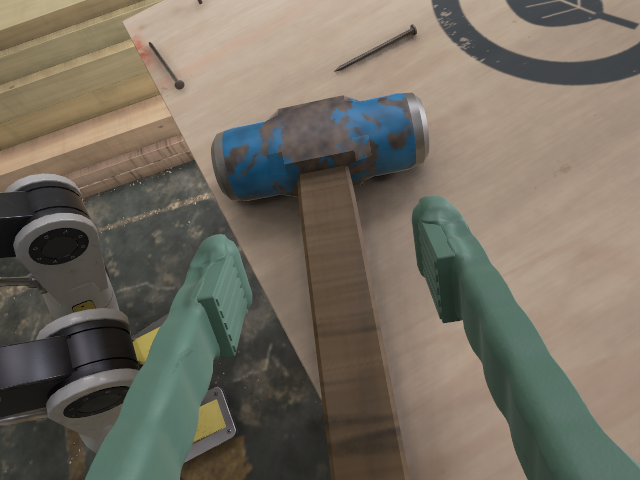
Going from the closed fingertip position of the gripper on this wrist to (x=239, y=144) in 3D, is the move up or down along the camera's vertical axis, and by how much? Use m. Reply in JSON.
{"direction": "up", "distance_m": 0.059}

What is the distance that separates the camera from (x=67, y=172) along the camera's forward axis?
1.17m

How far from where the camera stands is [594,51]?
290 millimetres

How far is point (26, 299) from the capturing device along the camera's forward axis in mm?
1128

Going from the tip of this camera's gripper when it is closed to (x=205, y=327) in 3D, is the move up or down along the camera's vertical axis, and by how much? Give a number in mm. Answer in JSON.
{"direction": "down", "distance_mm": 22}

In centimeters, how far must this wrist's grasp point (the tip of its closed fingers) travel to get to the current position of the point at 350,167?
8.6

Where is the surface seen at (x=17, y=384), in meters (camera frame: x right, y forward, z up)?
(-0.278, 0.415, -0.133)

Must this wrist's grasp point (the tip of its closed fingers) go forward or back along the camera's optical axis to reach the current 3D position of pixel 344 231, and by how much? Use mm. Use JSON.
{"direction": "forward", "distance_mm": 53}

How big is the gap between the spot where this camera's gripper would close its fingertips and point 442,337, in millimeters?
90

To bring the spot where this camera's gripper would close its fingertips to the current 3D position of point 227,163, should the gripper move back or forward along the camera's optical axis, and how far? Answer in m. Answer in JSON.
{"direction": "forward", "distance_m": 0.071}

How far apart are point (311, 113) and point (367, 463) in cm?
17.5

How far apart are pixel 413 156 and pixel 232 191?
0.10 metres

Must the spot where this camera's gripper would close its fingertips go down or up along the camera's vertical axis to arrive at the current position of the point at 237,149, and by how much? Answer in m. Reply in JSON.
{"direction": "up", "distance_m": 0.056}

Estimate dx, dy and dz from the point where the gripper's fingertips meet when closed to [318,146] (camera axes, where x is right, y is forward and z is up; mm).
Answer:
(-4, 64, 56)

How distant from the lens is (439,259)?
0.444 feet

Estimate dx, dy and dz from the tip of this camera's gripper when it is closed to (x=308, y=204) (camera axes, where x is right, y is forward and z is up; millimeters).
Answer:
(-9, 62, 25)

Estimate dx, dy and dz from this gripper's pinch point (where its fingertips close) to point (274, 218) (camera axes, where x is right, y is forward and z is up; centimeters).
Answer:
(-3.1, 9.8, 1.9)

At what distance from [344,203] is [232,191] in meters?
0.07

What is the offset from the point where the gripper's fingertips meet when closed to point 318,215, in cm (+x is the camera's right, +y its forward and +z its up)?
(-0.4, 5.9, 1.9)

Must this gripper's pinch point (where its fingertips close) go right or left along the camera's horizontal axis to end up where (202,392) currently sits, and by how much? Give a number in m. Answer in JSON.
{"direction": "left", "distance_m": 0.037}
